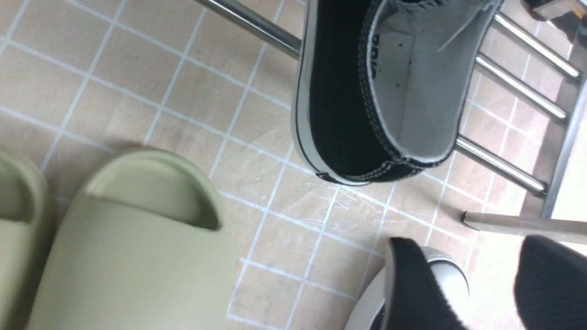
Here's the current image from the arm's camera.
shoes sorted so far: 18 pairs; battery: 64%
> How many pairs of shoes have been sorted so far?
18 pairs
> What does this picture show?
It shows a dark shoe on a metal rack above a tiled floor, with pale green slip-on footwear on the floor nearby.
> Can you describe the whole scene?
The camera looks down at a beige tiled floor with pale grout lines. A dark shoe with a white-edged sole rests on a rack of shiny metal bars, and pale green slip-on footwear sits at the left. Blurry dark shapes, likely the gripper's fingers, poke in at the bottom right, in front of a white and dark object.
> Which is nearest the camera out of the surface at [119, 279] and the rack bars near [500, 165]?
The surface at [119, 279]
